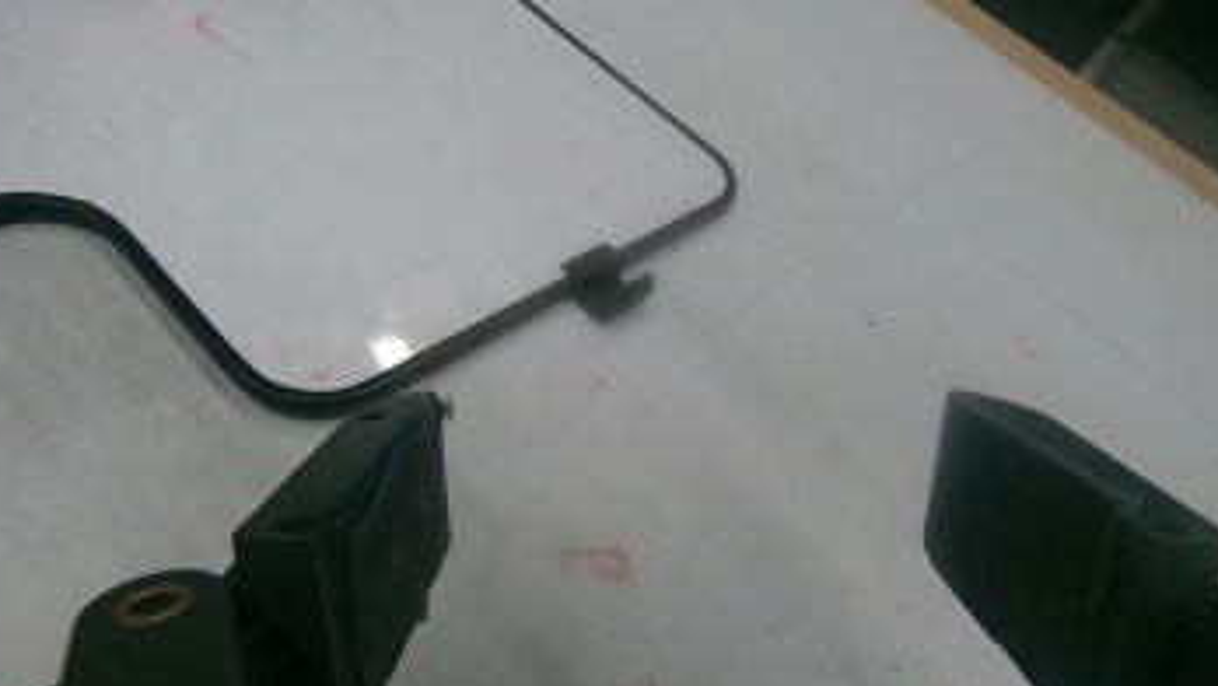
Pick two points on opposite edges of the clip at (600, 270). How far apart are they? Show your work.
Physical span ≈ 1.8 cm
Opposite edges: (588, 249), (623, 310)
Apparent span = √((623 - 588)² + (310 - 249)²) = 70 px
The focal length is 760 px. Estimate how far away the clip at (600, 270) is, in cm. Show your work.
Distance = focal length × physical span / apparent span = 760 × 1.8 / 70 = 19.5 cm
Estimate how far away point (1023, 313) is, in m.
0.251
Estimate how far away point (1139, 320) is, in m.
0.269
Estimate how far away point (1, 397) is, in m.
0.140
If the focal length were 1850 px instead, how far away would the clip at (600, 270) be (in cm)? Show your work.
Distance = focal length × physical span / apparent span = 1850 × 1.8 / 70 = 47.6 cm
